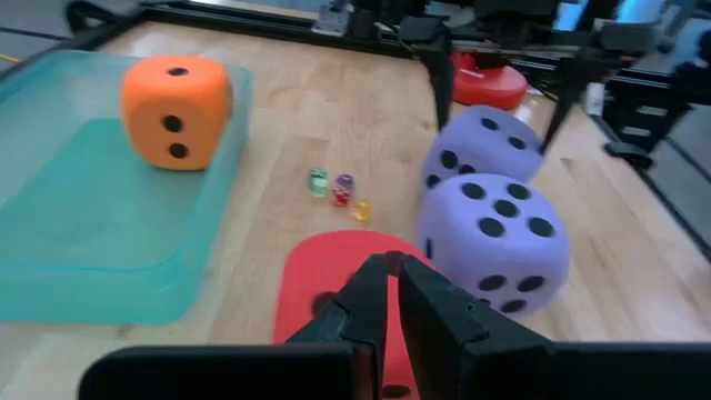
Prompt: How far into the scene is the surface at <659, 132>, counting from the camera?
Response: Roughly 25.9 inches.

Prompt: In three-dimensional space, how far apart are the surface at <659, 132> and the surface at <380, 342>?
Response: Roughly 32.4 inches.

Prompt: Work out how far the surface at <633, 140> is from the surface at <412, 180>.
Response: Roughly 22.0 inches.

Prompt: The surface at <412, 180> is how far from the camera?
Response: Roughly 14.6 inches.

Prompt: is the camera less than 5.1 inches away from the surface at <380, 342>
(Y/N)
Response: Y.

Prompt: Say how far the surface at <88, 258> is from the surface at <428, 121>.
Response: Roughly 15.0 inches.

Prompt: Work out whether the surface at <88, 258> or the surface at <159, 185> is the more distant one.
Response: The surface at <159, 185>.

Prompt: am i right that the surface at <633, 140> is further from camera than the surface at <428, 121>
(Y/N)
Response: Y.

